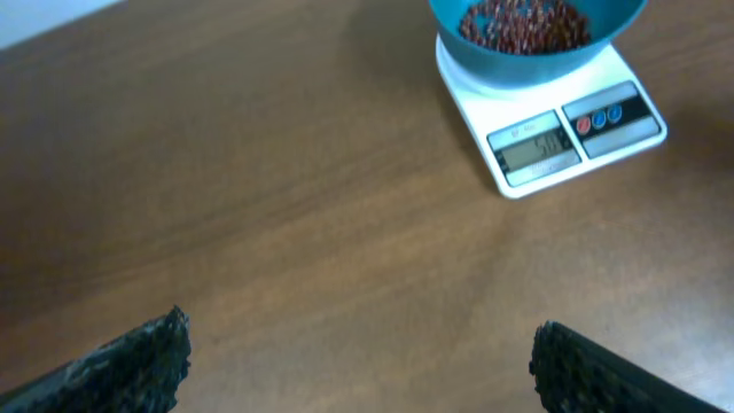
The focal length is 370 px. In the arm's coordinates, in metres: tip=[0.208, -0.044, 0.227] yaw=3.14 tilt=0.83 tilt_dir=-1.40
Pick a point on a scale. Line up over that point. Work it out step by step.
Scale: pixel (554, 127)
Where the gripper would land: (417, 343)
Error right in the picture ≈ 0.131 m
Error up in the picture ≈ 0.183 m
Picture right, in the arm's axes = (cos(yaw), sin(yaw)) = (cos(3.14), sin(3.14)) = (-1.000, 0.002)
Picture up, in the arm's axes = (-sin(yaw), cos(yaw)) = (-0.002, -1.000)
Move = error right * picture right + error up * picture up = 0.131 * (-1.000, 0.002) + 0.183 * (-0.002, -1.000) = (-0.131, -0.183) m
Goal = tip + move = (0.208, -0.044) + (-0.131, -0.183) = (0.077, -0.227) m
Length of the move = sqrt((-0.131)^2 + (-0.183)^2) = 0.225 m
Lined up before the move (within 0.02 m)? 0.225 >= 0.02, so no
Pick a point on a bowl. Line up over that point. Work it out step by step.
Bowl: pixel (510, 70)
Where the gripper would land: (417, 343)
Error right in the picture ≈ 0.085 m
Error up in the picture ≈ 0.200 m
Picture right, in the arm's axes = (cos(yaw), sin(yaw)) = (cos(3.14), sin(3.14)) = (-1.000, 0.002)
Picture up, in the arm's axes = (-sin(yaw), cos(yaw)) = (-0.002, -1.000)
Move = error right * picture right + error up * picture up = 0.085 * (-1.000, 0.002) + 0.200 * (-0.002, -1.000) = (-0.085, -0.200) m
Goal = tip + move = (0.208, -0.044) + (-0.085, -0.200) = (0.123, -0.244) m
Length of the move = sqrt((-0.085)^2 + (-0.200)^2) = 0.217 m
Lined up before the move (within 0.02 m)? 0.217 >= 0.02, so no
